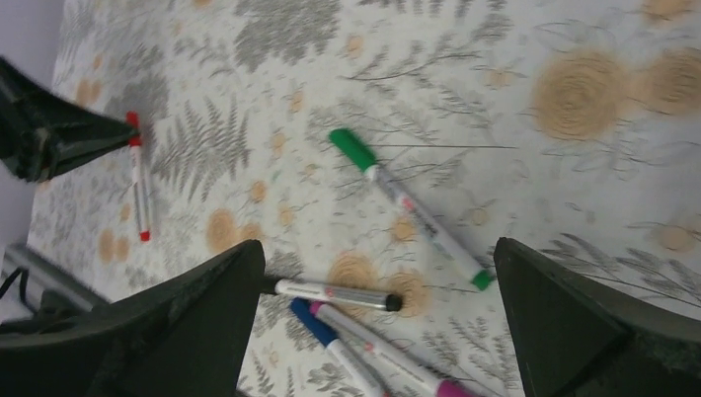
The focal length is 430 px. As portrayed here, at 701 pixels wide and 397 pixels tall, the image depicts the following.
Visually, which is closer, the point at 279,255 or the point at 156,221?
the point at 279,255

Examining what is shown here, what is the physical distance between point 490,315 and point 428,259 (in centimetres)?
4.6

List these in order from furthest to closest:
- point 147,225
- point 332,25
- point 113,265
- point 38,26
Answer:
point 38,26
point 113,265
point 147,225
point 332,25

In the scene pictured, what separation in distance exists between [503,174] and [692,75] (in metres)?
0.092

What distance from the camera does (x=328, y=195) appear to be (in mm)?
298

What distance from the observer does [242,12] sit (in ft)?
1.237

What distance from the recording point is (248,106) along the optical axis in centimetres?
36.2

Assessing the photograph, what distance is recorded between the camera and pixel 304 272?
30.7 cm

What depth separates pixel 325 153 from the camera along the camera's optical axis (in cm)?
30.2

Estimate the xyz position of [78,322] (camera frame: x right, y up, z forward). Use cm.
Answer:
(-4.9, -2.2, 8.1)

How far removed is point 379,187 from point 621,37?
0.149 meters

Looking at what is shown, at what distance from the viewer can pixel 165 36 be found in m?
0.458

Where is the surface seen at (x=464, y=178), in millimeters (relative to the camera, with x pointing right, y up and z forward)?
(64, 11, 235)

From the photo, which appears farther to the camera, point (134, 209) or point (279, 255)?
point (134, 209)

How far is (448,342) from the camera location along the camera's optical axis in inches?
9.19

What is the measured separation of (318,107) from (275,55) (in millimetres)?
69

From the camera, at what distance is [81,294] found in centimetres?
52.3

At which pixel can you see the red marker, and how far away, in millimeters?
(137, 185), 452 millimeters
